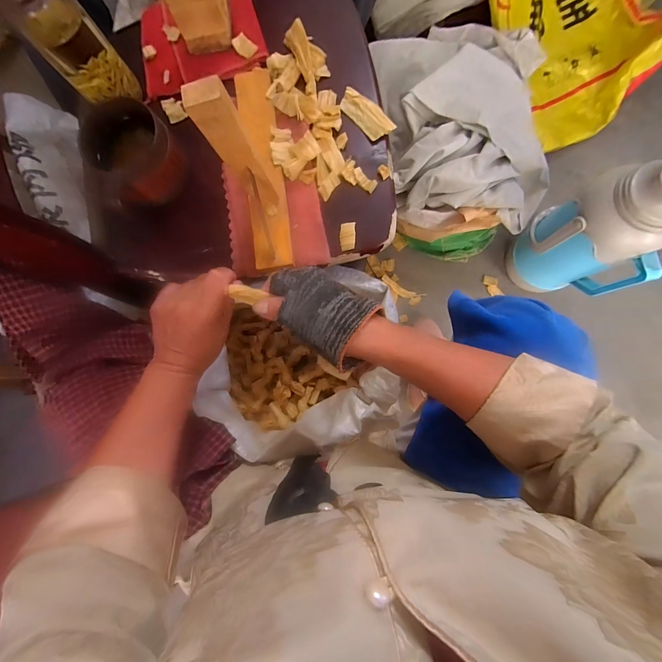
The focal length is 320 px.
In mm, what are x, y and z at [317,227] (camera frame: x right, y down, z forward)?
(-18, -132, 408)

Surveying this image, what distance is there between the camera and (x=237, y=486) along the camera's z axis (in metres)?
0.428

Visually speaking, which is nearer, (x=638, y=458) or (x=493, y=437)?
(x=638, y=458)

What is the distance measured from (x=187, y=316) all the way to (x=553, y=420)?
0.337m

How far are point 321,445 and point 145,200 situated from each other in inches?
15.68

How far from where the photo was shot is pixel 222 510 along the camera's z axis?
407mm

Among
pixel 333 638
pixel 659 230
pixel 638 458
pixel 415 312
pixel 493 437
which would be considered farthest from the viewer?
pixel 415 312

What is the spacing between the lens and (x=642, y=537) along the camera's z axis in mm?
183

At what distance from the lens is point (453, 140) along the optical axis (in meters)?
0.625

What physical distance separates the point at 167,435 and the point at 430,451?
28.6 centimetres

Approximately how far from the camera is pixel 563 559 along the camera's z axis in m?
0.165

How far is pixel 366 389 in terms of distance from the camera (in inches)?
18.59

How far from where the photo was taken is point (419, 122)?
24.98 inches

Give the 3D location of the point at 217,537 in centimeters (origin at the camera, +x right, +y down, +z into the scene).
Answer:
(-12.0, 21.9, 33.9)

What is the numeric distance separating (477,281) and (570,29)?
2.192ft

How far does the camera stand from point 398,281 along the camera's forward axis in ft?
2.709

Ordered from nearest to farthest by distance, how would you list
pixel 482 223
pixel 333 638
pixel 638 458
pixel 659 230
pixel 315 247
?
pixel 333 638 → pixel 638 458 → pixel 315 247 → pixel 659 230 → pixel 482 223

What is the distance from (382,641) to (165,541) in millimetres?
225

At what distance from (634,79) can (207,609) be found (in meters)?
1.247

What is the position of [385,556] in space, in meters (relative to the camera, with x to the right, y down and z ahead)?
(0.027, 0.113, 0.160)

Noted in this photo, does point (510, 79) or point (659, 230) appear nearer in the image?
point (659, 230)

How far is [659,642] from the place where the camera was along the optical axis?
0.143 m
